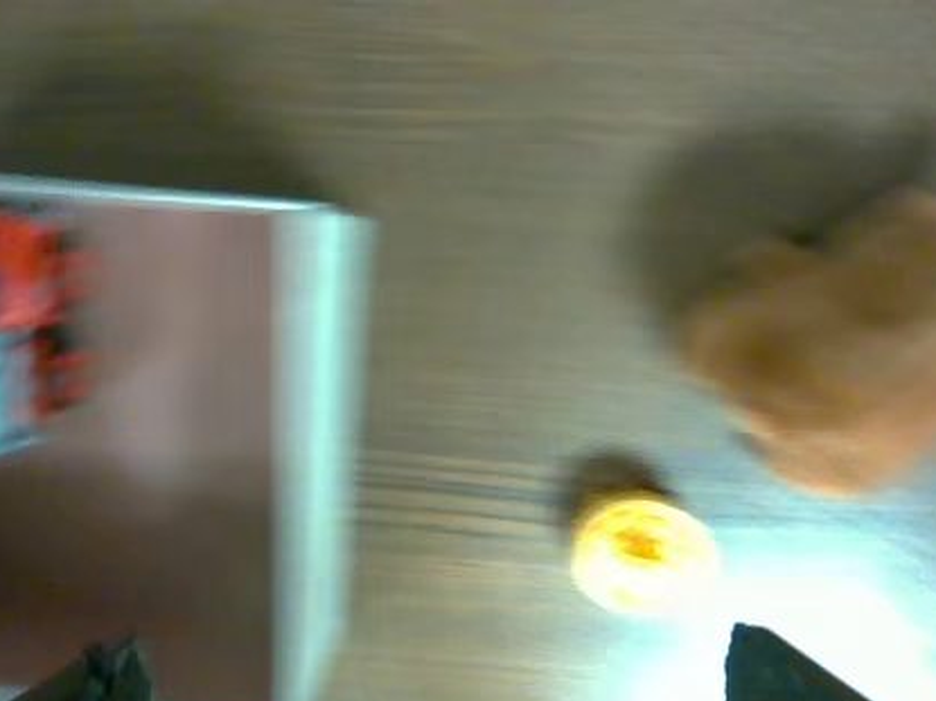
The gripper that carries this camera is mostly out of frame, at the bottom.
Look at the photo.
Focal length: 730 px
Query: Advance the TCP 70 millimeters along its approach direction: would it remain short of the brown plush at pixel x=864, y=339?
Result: Yes.
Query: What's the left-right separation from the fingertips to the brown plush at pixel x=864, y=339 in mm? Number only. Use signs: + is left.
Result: -151
